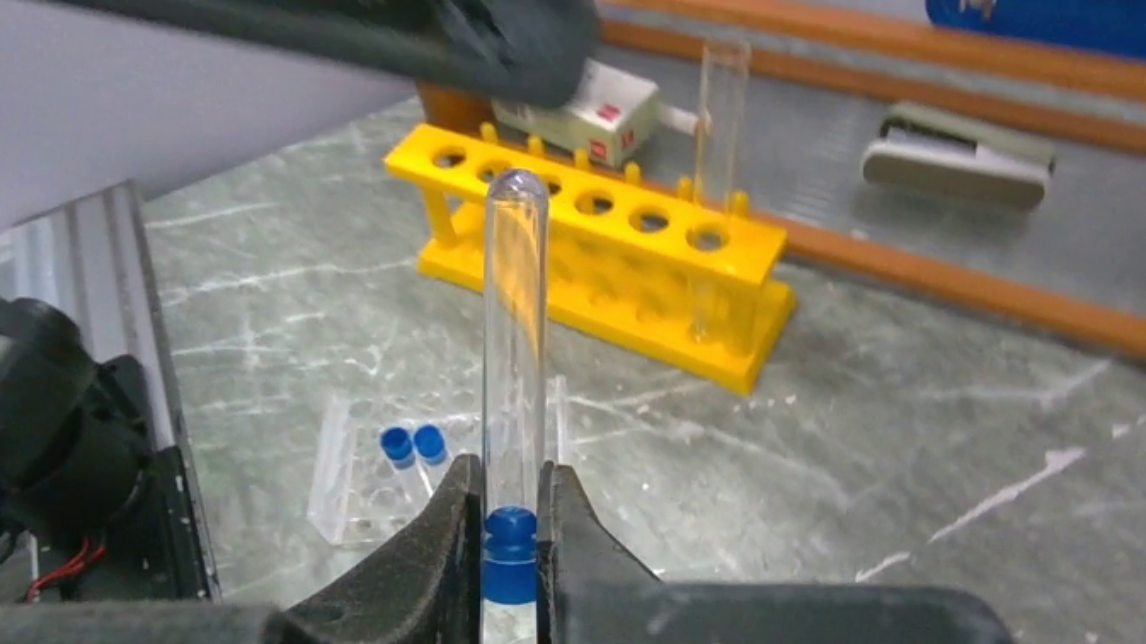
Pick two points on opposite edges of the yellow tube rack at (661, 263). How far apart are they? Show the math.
True size ~ 25.1 cm
Edge pixels: (385, 159), (790, 312)
Size in the image = sqrt((790 - 385)**2 + (312 - 159)**2) = 433 px
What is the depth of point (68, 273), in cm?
54.4
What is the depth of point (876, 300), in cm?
44.7
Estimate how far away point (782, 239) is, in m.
0.361
